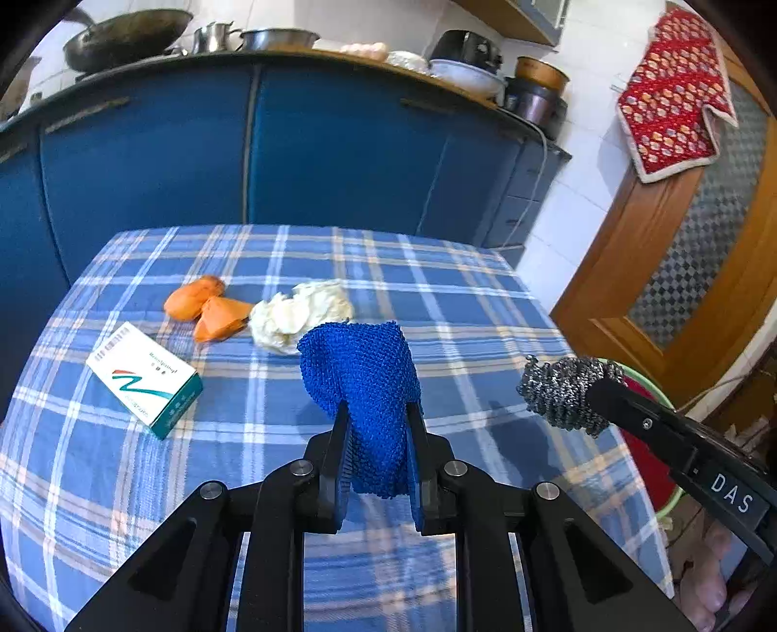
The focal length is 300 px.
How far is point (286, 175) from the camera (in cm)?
48.0
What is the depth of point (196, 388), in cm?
16.5
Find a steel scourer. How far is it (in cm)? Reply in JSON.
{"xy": [565, 394], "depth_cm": 13.8}
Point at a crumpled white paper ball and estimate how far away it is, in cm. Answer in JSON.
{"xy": [301, 313], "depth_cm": 18.2}
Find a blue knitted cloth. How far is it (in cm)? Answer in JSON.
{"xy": [362, 379], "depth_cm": 11.1}
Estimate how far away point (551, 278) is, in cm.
125.9
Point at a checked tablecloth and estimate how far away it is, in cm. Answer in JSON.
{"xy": [462, 302], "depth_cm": 30.6}
